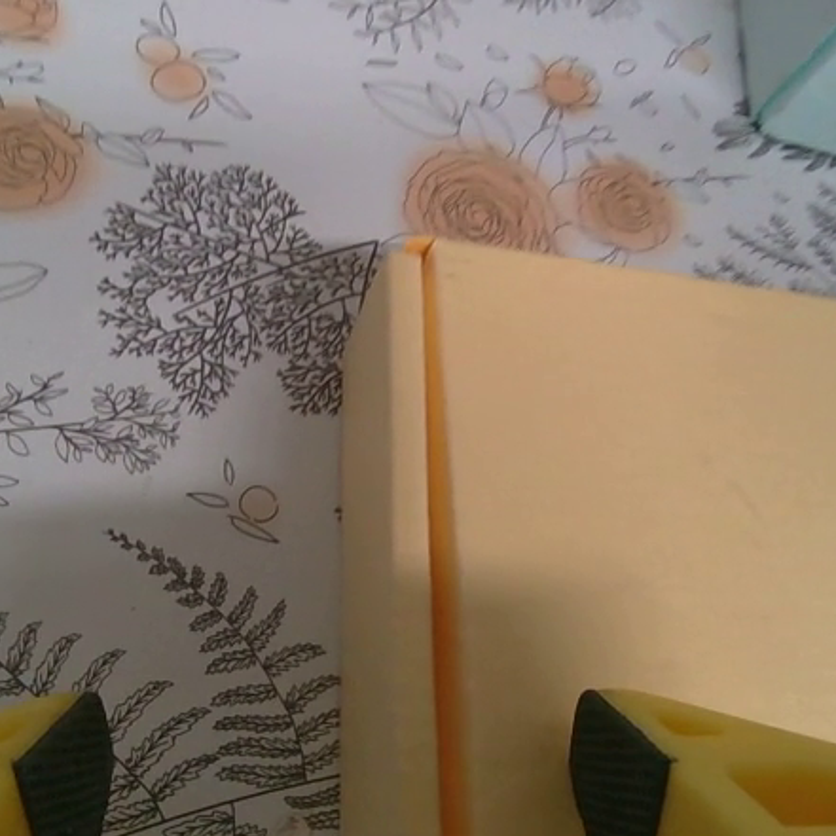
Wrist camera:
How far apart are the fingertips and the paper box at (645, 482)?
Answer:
The Euclidean distance from the gripper fingertips to the paper box at (645, 482) is 62 millimetres.
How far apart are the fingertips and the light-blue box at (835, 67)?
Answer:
The Euclidean distance from the gripper fingertips to the light-blue box at (835, 67) is 209 millimetres.
